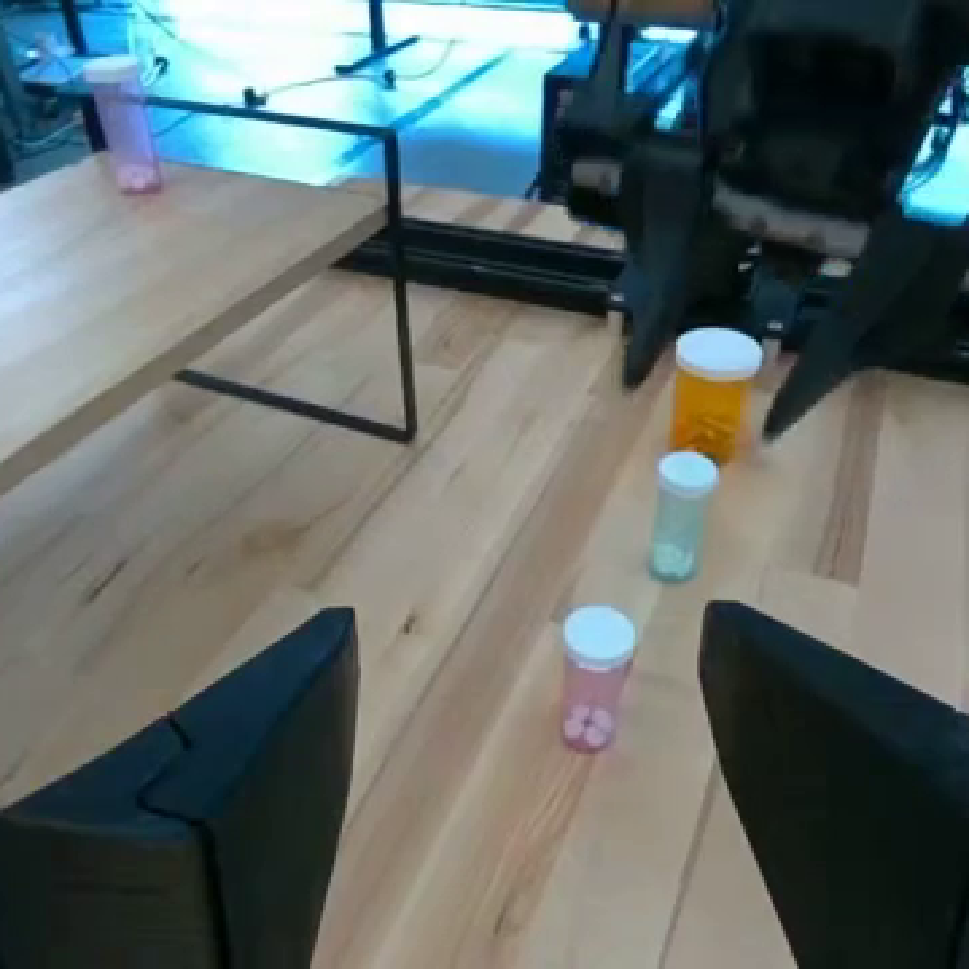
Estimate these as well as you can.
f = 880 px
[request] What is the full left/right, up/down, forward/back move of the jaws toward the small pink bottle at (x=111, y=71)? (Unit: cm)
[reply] 17.5 cm to the left, then 10.4 cm up, then 36.8 cm forward
